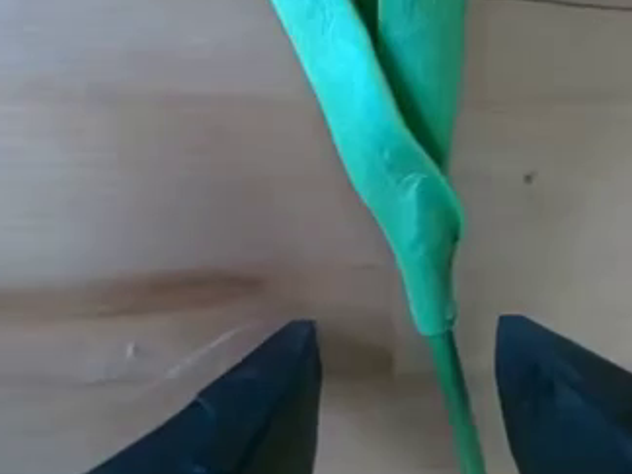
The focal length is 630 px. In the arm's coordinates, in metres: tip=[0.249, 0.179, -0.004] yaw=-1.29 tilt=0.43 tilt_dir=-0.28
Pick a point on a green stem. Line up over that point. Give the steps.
Green stem: pixel (459, 422)
Spot straight below the gripper: (383, 342)
Gap right in the image ≈ 0.014 m
Gap up in the image ≈ -0.016 m
Image right, in the arm's axes = (cos(yaw), sin(yaw)) = (cos(-1.29), sin(-1.29)) = (0.277, -0.961)
Image up, in the arm's axes = (-sin(yaw), cos(yaw)) = (0.961, 0.277)
Move = gap right * image right + gap up * image up = 0.014 * (0.277, -0.961) + (-0.016) * (0.961, 0.277) = (-0.011, -0.018) m
New position = tip + move = (0.249, 0.179) + (-0.011, -0.018) = (0.238, 0.161) m
Length of the move = sqrt((-0.011)^2 + (-0.018)^2) = 0.021 m
Lined up to begin with (within 0.02 m)? 0.021 >= 0.02, so no
